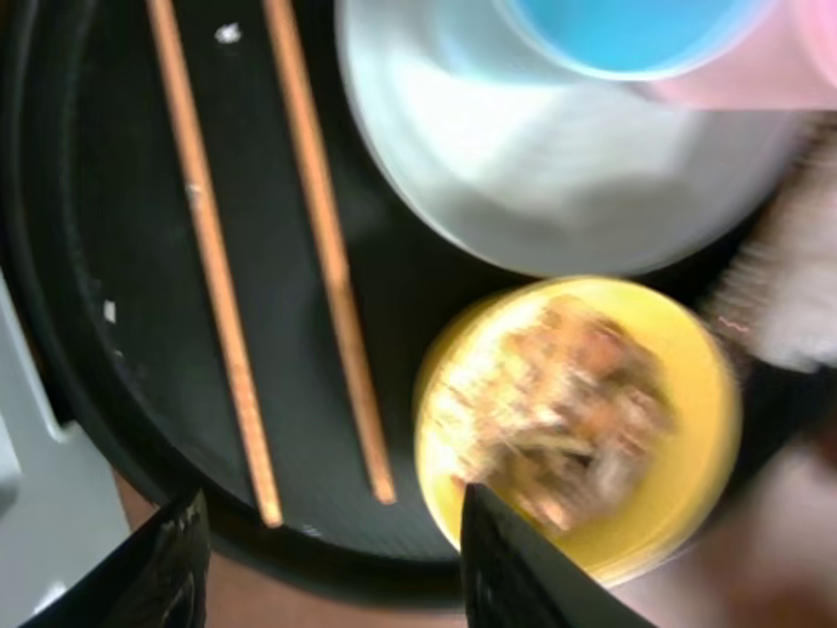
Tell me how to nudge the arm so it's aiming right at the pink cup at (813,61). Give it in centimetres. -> 12.4 cm right and 6.7 cm up to line up with the pink cup at (813,61).
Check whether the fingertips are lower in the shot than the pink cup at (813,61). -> Yes.
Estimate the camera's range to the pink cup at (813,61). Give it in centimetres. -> It's about 14.6 cm away.
